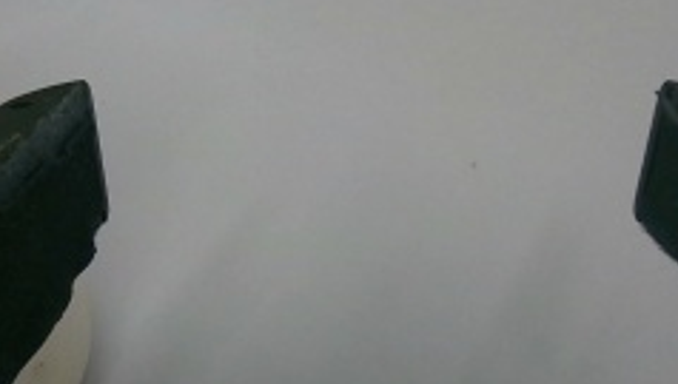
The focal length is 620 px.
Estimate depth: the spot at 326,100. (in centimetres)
The camera is 21.5 cm from the spot at 326,100.
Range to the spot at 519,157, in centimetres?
Roughly 18.3 cm from the viewpoint.
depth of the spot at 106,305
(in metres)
The spot at 106,305 sits about 0.168 m away.
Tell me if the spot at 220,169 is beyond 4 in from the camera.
yes
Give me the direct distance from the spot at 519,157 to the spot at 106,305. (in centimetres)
12.3 cm
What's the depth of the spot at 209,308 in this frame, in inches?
Approximately 6.4 in.
